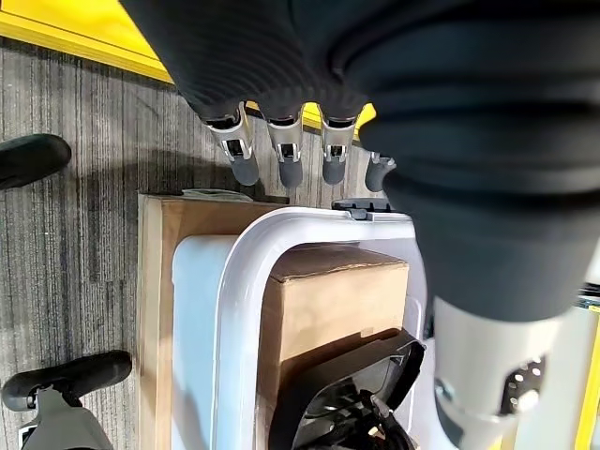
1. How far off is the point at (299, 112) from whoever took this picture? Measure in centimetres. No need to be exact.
13
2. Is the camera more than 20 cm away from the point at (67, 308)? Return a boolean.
true
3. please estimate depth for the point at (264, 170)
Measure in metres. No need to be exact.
0.72
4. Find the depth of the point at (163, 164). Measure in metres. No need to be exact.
0.58
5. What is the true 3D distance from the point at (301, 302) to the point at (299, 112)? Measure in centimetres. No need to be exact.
19
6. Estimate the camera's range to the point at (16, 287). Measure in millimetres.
481
